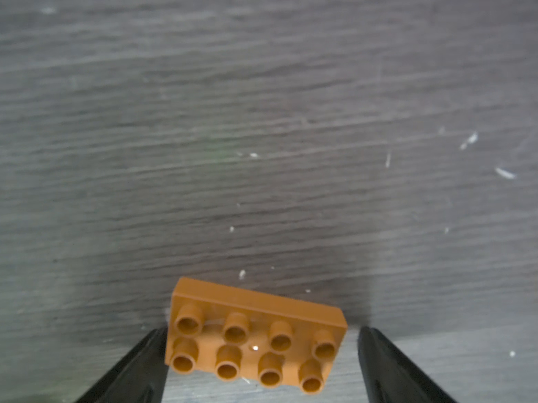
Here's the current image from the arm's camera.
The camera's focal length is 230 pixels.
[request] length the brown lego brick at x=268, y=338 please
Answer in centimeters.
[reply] 5.8
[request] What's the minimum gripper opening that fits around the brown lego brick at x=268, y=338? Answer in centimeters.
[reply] 3.2
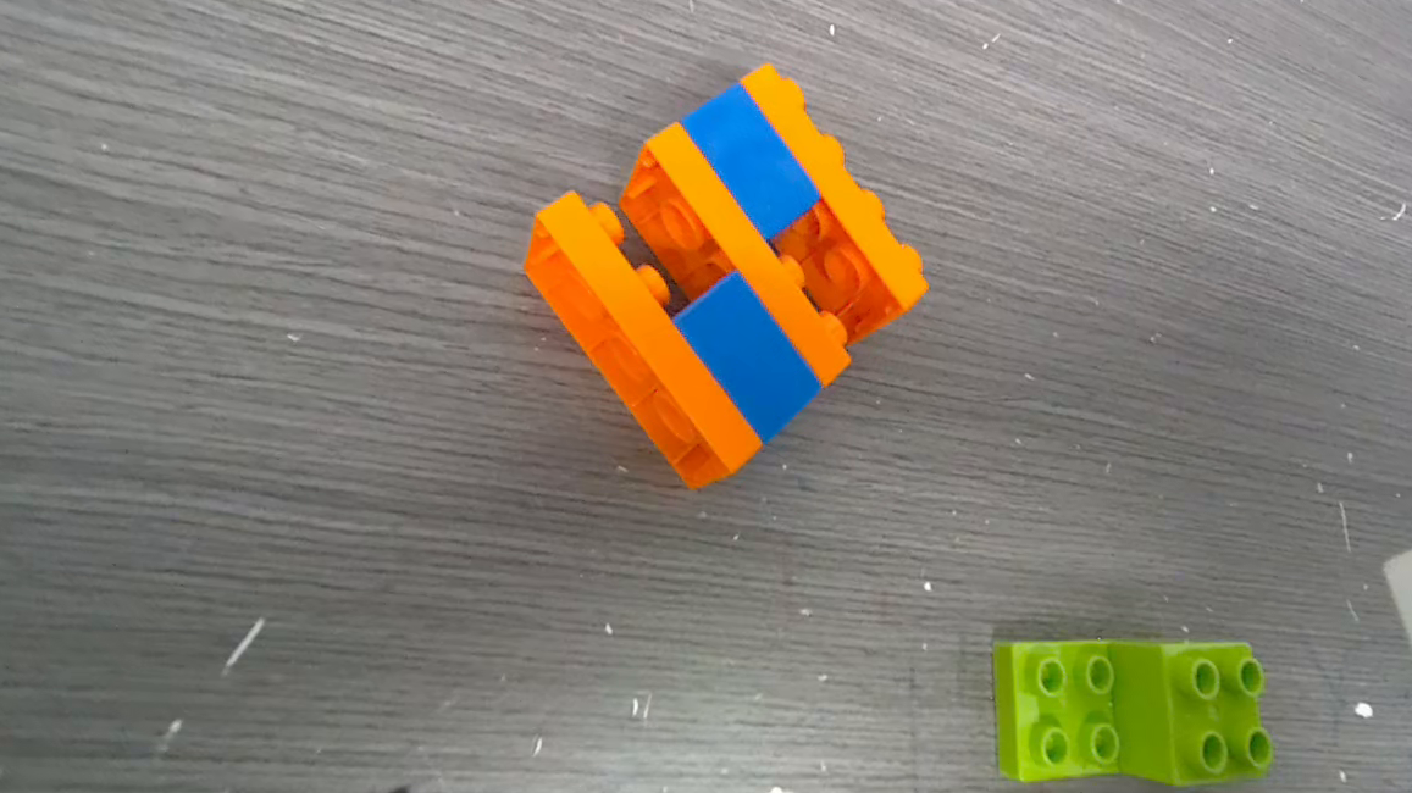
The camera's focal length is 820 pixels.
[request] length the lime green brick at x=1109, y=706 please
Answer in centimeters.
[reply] 6.7
